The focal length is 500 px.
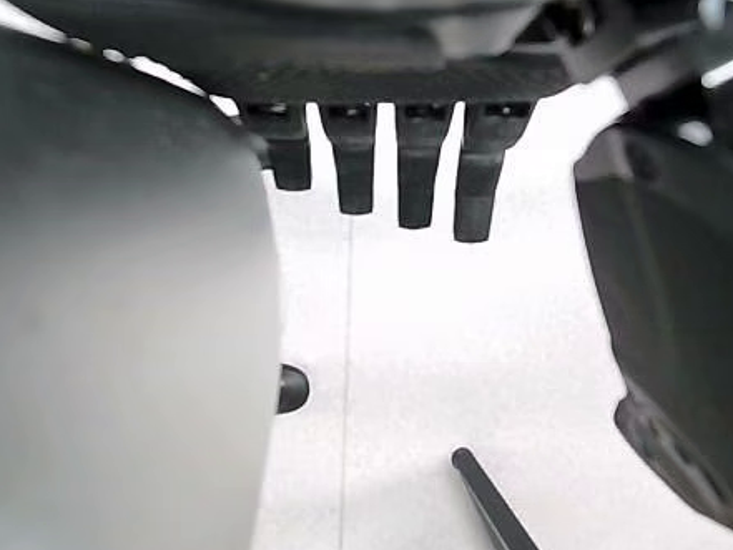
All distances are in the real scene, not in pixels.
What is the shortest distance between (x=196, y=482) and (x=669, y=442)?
74 mm

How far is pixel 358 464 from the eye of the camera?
2.100ft

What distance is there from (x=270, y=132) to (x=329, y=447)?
577 mm

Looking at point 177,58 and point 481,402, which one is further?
point 481,402

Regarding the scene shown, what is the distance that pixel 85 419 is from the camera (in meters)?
0.06

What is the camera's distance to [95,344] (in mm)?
66

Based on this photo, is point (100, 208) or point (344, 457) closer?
point (100, 208)

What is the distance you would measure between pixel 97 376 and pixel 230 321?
0.02m

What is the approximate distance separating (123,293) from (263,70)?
35mm

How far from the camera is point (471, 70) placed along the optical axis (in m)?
0.07

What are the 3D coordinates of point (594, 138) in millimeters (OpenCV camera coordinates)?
(33, -20, 72)

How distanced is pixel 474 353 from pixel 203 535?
0.61 m

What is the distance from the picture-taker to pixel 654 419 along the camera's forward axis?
0.08m

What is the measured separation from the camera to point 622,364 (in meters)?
0.09

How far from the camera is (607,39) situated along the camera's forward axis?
58mm

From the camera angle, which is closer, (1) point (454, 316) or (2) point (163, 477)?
(2) point (163, 477)

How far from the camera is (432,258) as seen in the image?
637 millimetres

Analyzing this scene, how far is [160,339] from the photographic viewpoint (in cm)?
7.1

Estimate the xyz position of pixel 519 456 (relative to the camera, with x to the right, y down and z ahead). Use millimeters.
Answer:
(209, 244, 684)

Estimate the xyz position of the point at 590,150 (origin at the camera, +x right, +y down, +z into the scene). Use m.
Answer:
(0.033, -0.018, 0.073)
